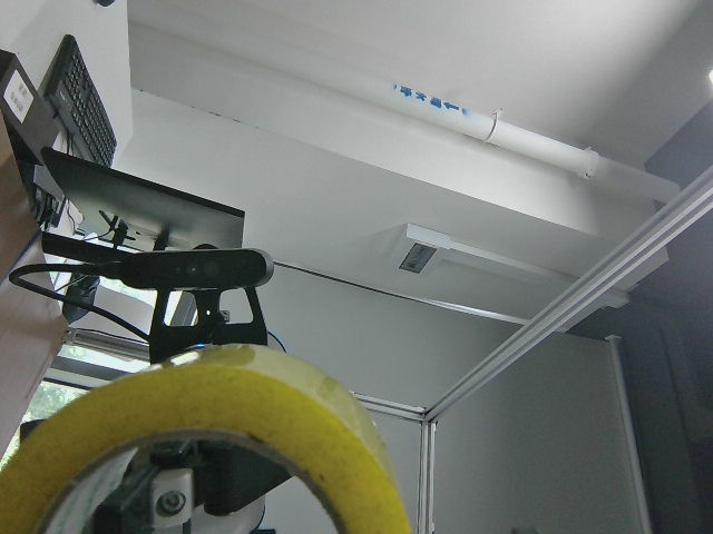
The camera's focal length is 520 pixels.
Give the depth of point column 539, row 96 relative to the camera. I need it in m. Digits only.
2.80
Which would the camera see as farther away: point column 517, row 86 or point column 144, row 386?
point column 517, row 86
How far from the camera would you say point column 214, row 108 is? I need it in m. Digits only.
2.26
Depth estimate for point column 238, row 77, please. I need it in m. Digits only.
2.38
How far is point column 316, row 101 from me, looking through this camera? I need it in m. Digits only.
2.46
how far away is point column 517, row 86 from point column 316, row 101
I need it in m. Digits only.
1.11
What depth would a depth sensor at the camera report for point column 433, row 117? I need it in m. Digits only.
2.54
